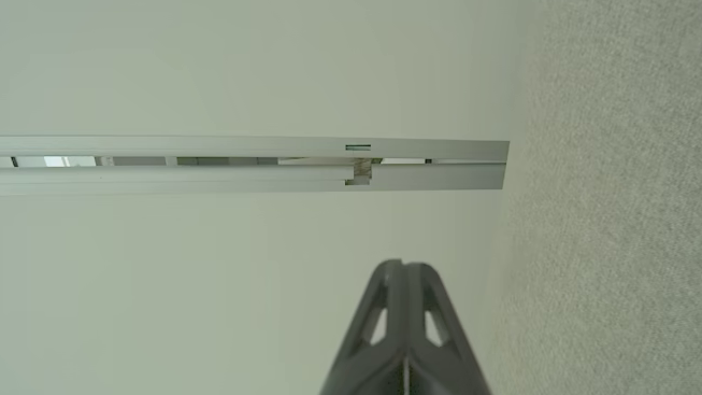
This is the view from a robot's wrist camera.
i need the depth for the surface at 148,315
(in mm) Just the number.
784
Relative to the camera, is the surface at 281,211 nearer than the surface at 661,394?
nope
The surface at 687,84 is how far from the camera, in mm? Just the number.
188
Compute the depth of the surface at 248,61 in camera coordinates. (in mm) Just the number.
653
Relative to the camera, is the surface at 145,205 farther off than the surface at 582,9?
yep
